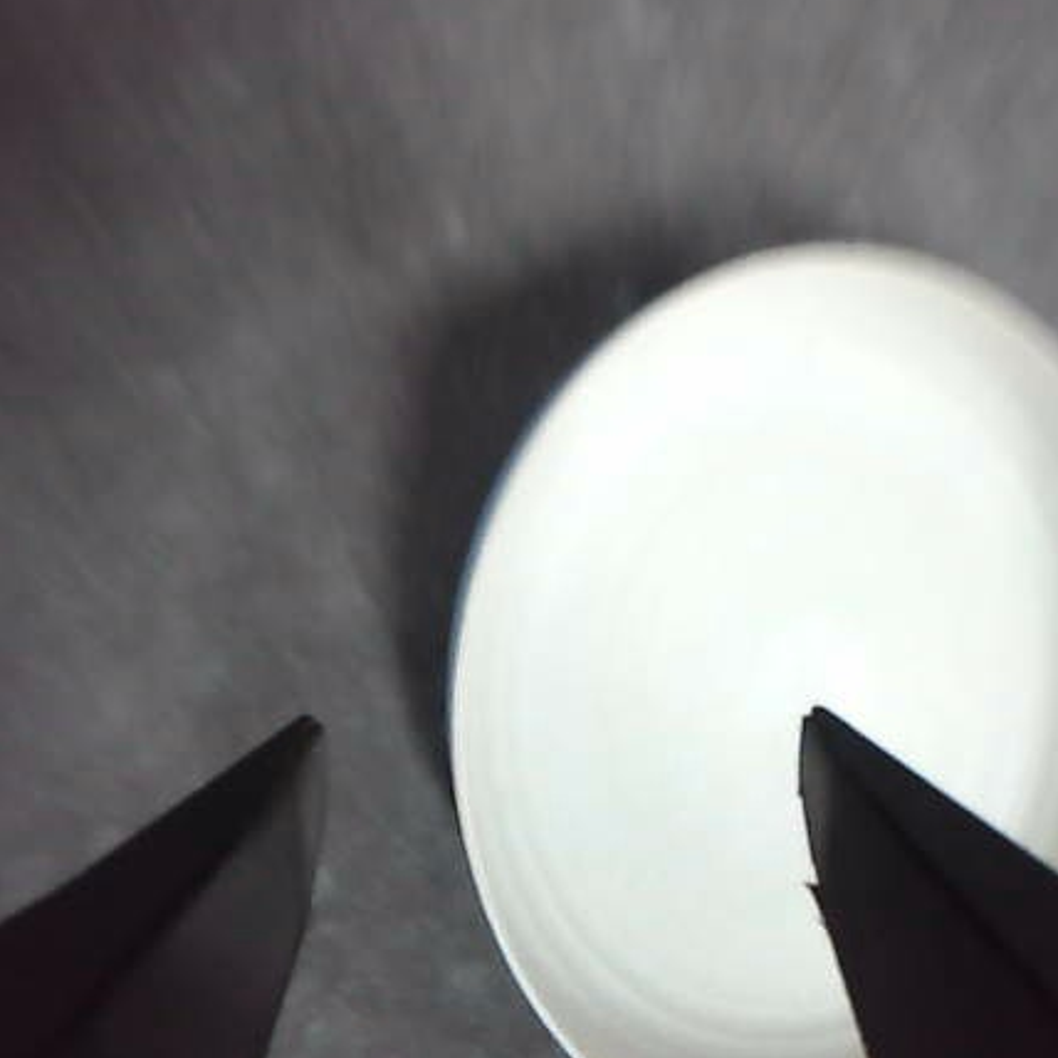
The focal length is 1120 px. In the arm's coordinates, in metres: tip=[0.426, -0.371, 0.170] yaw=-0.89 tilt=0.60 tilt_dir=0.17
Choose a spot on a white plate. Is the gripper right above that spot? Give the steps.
White plate: at (831, 480)
Where the gripper would land: (379, 697)
Offset right in the image ≈ 0.115 m
Offset up in the image ≈ 0.053 m
Image right, in the arm's axes = (cos(yaw), sin(yaw)) = (cos(-0.89), sin(-0.89)) = (0.629, -0.777)
Image up, in the arm's axes = (-sin(yaw), cos(yaw)) = (0.777, 0.629)
Move = offset right × image right + offset up × image up = 0.115 × (0.629, -0.777) + 0.053 × (0.777, 0.629) = (0.114, -0.056) m
New position = tip + move = (0.426, -0.371) + (0.114, -0.056) = (0.540, -0.427) m
Length of the move = √(0.114² + (-0.056)²) = 0.127 m
Lined up (within 0.02 m)? 0.127 ≥ 0.02, so no
